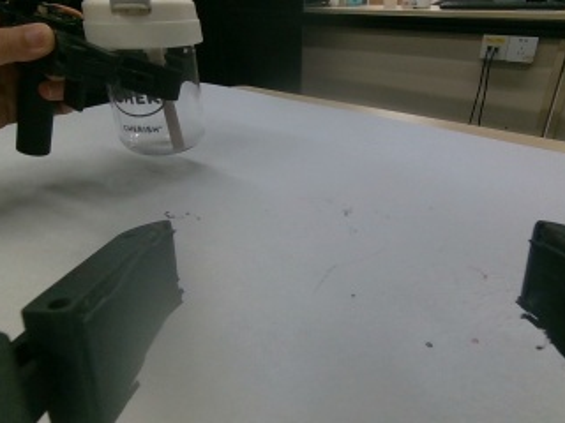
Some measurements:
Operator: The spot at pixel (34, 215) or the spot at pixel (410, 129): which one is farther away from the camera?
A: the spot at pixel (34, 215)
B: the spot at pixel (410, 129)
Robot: B: the spot at pixel (410, 129)
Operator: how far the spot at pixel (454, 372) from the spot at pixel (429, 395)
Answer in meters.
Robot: 0.017 meters
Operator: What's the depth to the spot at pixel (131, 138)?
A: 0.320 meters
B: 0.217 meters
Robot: A: 0.320 meters
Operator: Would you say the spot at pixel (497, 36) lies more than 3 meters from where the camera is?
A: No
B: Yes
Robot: A: No
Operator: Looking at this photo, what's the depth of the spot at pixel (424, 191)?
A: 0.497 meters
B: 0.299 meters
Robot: B: 0.299 meters
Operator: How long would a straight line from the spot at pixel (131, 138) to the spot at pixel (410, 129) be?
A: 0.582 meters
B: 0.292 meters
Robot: B: 0.292 meters
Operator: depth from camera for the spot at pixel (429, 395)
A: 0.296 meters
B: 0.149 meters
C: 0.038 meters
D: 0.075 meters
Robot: B: 0.149 meters
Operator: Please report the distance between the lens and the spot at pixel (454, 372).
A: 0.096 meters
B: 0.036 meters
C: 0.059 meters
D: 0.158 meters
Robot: D: 0.158 meters
